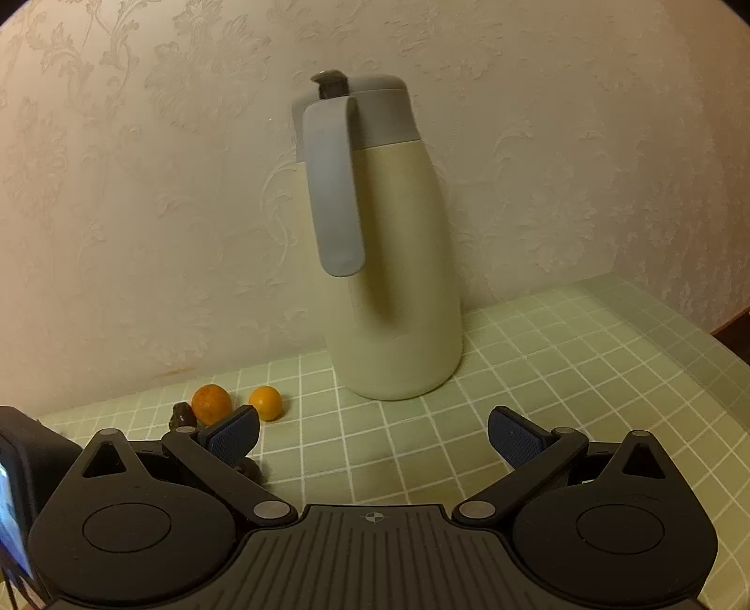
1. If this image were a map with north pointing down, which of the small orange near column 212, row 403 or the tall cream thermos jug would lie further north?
The small orange.
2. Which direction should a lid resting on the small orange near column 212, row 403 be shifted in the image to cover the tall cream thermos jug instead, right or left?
Right.
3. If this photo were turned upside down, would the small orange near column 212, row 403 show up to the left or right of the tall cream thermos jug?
Right.
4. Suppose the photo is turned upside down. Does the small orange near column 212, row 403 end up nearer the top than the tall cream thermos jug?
Yes.
